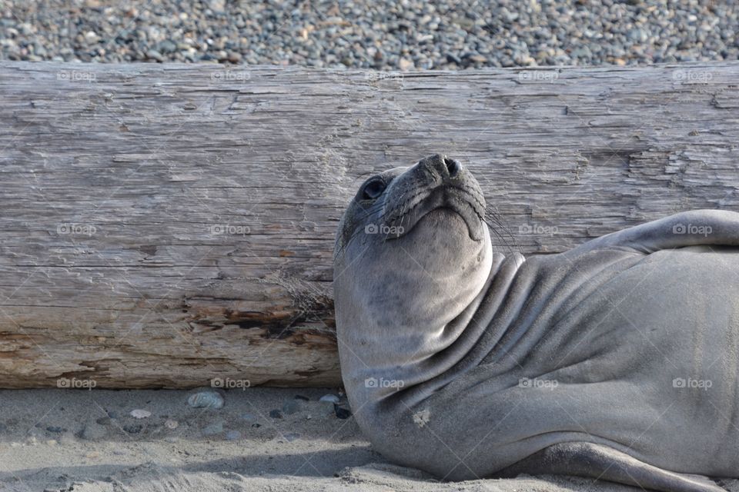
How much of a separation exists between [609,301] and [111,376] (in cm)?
284

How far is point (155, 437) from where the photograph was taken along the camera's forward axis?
30.7 feet

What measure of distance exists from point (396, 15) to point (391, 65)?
1.36 m

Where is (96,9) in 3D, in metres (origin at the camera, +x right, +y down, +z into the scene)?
(-2.33, -2.02, 17.30)

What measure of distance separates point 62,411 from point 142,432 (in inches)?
20.0

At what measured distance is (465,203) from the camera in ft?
26.6

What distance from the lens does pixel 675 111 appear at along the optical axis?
10586mm

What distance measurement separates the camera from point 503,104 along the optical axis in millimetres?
10711

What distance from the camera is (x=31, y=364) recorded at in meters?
9.80

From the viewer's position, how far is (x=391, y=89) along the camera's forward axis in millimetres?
10906

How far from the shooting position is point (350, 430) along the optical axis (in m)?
9.45

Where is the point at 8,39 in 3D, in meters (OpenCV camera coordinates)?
(-2.93, -1.68, 16.47)

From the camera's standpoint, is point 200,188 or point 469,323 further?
point 200,188

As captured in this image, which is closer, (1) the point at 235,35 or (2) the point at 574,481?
(2) the point at 574,481

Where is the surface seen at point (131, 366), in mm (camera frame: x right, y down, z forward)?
(-1166, 590, 9906)

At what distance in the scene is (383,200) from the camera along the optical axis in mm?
8500

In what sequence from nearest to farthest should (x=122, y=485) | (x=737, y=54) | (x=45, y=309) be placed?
(x=122, y=485), (x=45, y=309), (x=737, y=54)

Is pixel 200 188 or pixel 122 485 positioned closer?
pixel 122 485

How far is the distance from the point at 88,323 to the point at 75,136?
1158 mm

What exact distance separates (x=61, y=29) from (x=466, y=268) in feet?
29.5

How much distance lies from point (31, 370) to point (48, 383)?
203 millimetres

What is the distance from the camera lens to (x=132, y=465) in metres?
8.46

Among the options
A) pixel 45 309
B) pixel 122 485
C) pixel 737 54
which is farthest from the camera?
pixel 737 54
